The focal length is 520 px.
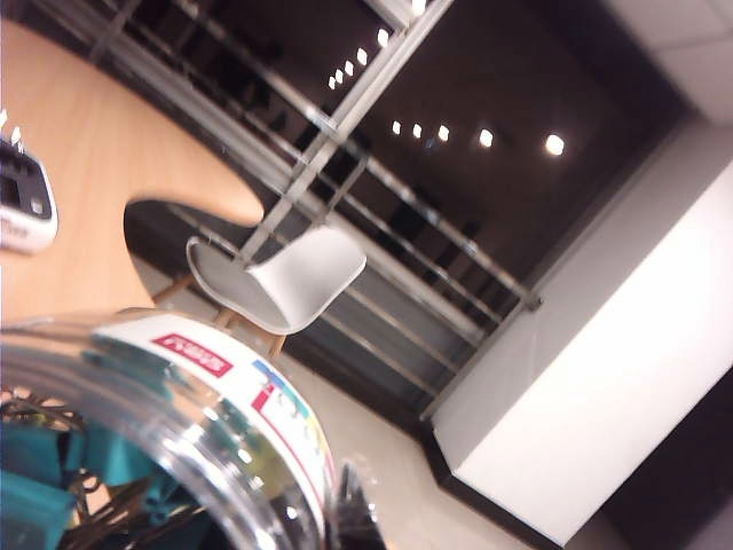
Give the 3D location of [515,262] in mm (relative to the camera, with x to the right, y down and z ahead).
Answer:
(874, -63, 3191)

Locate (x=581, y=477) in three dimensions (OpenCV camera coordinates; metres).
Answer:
(1.199, 1.175, 3.019)

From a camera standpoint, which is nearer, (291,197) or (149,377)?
(149,377)

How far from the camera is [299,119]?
9.028ft

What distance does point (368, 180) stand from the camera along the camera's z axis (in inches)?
113.88

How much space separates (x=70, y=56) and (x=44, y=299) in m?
1.36

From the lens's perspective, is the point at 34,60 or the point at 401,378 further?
the point at 401,378

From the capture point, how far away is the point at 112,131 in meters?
1.16

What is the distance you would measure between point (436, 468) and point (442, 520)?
436 millimetres

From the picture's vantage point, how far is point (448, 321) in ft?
10.63

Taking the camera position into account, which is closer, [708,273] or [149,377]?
[149,377]

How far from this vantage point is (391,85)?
108.75 inches

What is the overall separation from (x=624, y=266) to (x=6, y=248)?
2719mm

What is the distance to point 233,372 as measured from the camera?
0.10 m

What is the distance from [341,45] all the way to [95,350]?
285.5 cm

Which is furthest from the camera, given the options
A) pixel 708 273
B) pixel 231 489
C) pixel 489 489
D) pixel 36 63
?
pixel 489 489

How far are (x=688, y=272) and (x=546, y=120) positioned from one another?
1.09m

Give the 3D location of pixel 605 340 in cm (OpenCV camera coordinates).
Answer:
(120.3, 35.0, 271.3)

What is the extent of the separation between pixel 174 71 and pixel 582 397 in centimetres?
270.0

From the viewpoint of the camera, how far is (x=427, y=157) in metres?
2.91

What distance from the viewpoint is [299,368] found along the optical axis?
3058 mm

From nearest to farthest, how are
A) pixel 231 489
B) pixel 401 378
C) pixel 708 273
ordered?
pixel 231 489, pixel 708 273, pixel 401 378

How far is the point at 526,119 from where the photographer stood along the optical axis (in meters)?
2.93
